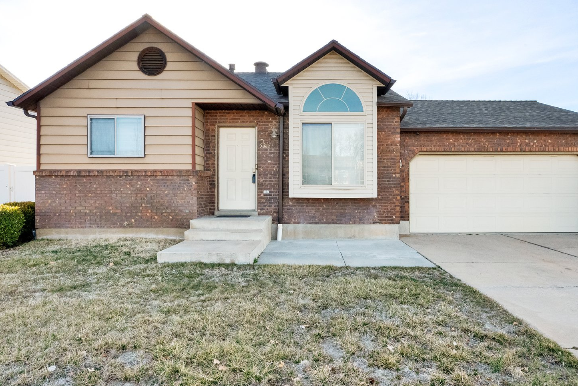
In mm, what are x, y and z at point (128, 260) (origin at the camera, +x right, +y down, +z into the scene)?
(-2937, 1228, 6333)

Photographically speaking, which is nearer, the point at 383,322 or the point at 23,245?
the point at 383,322

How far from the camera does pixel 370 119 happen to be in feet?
26.4

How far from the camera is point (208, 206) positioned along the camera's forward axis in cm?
888

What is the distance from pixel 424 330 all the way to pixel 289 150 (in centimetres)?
591

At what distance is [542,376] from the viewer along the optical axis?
7.75ft

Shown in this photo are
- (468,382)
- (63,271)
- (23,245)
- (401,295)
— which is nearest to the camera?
(468,382)

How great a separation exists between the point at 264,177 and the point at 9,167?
31.2ft

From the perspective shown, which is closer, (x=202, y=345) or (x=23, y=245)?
(x=202, y=345)

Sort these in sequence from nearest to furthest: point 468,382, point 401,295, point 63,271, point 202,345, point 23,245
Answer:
1. point 468,382
2. point 202,345
3. point 401,295
4. point 63,271
5. point 23,245

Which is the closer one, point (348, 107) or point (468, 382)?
point (468, 382)

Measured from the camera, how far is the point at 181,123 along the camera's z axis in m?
8.17

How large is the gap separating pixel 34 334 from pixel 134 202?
5241mm

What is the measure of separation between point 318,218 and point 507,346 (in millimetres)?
6030

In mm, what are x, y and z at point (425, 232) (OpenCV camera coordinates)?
(4132, 1150, 9564)

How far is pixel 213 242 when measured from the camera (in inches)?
275

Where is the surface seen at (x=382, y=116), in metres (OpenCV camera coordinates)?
(2.54, -2.08, 8.55)

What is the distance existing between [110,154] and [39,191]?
196cm

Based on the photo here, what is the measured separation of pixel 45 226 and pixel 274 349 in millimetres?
8129

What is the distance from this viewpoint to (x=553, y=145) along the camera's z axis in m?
9.03

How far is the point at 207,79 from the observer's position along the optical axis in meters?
8.08

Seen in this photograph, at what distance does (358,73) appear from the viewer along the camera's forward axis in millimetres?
8051

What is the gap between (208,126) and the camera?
29.3 ft
